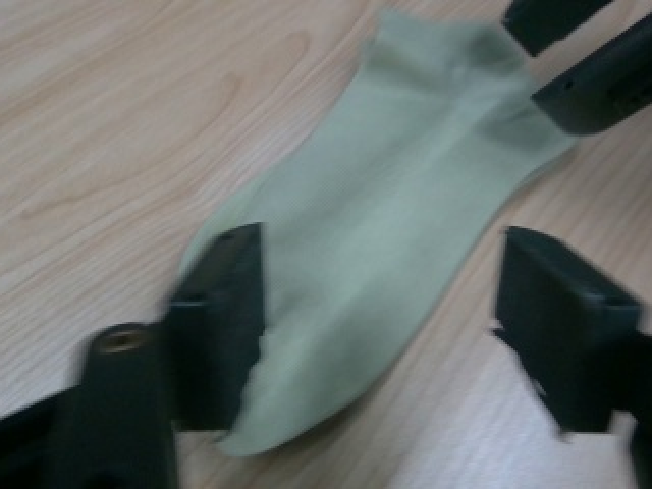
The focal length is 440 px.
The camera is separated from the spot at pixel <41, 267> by 14.9 centimeters.
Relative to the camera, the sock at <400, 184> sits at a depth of 17.8 centimeters.
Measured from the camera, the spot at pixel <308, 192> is 17.2 centimeters away.
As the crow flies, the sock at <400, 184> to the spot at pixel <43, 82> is 15.2 centimeters.
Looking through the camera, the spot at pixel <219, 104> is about 18.7 centimeters away.
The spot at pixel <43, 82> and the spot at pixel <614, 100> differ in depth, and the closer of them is the spot at pixel <614, 100>.
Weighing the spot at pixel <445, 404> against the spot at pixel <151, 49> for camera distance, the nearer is the spot at pixel <445, 404>.
